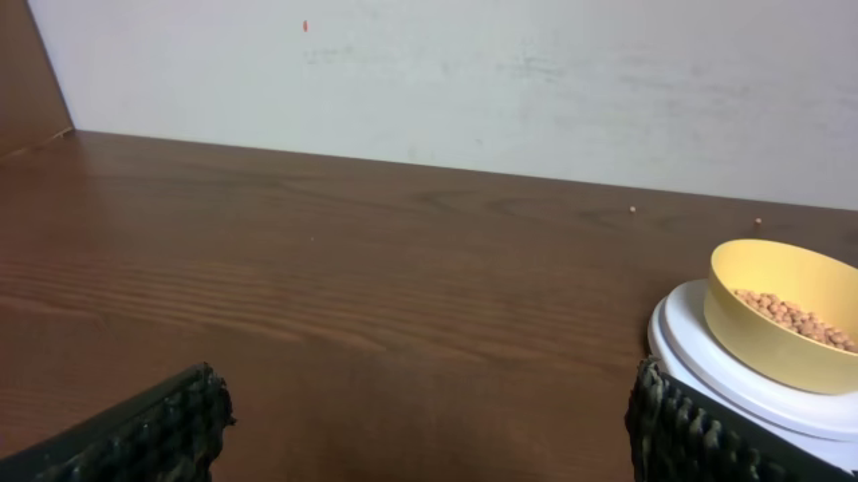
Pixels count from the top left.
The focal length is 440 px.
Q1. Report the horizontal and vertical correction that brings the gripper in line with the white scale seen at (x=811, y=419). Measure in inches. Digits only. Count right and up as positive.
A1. [+9.0, -5.5]

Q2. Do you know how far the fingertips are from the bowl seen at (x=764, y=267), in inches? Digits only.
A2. 13.5

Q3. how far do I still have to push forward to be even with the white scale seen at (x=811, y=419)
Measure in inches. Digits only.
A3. 4.6

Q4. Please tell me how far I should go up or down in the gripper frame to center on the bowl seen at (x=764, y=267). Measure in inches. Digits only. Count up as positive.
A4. -3.5

